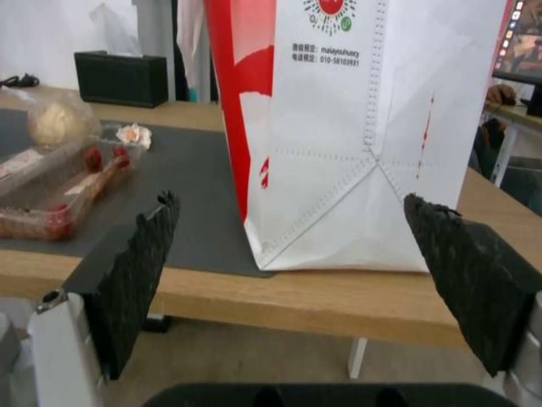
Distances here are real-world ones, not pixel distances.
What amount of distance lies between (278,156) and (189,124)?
471mm

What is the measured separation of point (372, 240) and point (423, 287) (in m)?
0.075

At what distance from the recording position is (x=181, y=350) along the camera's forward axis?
3.821 ft

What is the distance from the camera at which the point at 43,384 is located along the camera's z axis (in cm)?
5.4

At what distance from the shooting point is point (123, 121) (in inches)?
25.89

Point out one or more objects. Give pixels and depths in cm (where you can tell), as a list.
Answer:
- open clear clamshell tray (51, 191)
- crumpled tissue (135, 135)
- takeout bag (362, 141): 24.6 cm
- knotted clear bag (57, 121)
- black tissue box (121, 78): 74.9 cm

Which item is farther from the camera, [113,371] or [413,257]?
[413,257]

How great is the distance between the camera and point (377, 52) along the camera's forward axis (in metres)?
0.228

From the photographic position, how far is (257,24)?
233mm

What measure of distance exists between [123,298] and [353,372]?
1281 mm

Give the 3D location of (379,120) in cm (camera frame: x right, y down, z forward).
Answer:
(9.5, -5.4, 24.1)

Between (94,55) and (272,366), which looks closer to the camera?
(94,55)

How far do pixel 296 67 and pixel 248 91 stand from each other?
4.7cm

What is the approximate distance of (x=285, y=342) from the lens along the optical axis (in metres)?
1.258

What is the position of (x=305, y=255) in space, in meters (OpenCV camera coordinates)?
(0.034, 0.039, 0.276)

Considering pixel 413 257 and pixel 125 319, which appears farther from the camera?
pixel 413 257

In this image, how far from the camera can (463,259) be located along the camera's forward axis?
88mm

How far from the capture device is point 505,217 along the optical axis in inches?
16.92
